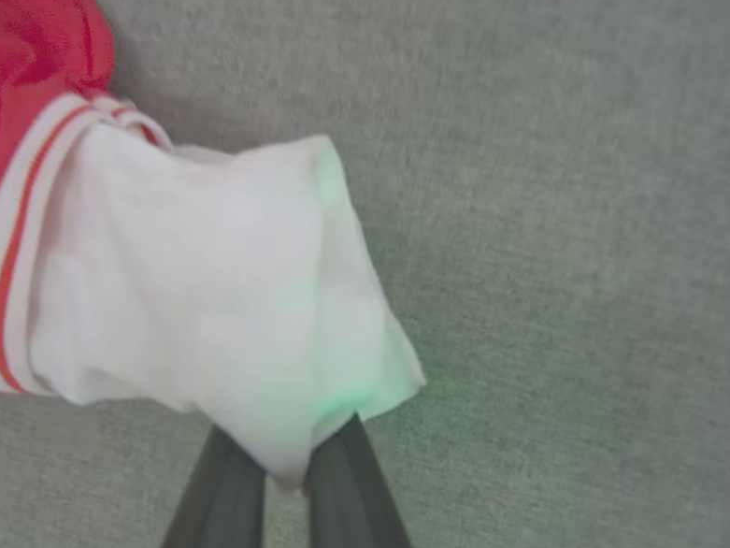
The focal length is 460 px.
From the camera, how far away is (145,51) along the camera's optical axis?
11.7 cm

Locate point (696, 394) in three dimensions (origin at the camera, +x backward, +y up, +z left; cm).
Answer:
(-13.5, -3.0, -8.4)

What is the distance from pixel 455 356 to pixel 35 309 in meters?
0.101

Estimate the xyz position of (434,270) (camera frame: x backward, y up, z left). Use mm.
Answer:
(-127, 1, -17)

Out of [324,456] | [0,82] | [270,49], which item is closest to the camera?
[324,456]

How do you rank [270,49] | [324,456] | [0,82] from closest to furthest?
[324,456], [0,82], [270,49]

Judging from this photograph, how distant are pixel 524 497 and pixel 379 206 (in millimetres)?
86

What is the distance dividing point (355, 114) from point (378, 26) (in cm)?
2.5

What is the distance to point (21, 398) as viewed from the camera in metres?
0.123

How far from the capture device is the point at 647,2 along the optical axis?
132 millimetres

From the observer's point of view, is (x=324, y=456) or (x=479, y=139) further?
(x=479, y=139)

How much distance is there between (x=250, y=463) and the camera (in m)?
0.066

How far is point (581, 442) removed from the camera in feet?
0.441

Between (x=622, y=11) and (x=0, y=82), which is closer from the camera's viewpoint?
(x=0, y=82)

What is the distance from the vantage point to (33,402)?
12.3 centimetres

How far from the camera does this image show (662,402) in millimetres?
135

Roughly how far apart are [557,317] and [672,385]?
3.4 cm

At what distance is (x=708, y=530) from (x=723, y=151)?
10.0 cm

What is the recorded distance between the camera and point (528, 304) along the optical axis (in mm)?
130

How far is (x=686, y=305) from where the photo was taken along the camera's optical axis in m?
0.133

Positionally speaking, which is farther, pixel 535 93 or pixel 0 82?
pixel 535 93

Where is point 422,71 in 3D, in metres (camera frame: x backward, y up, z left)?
(-0.124, 0.053, -0.015)
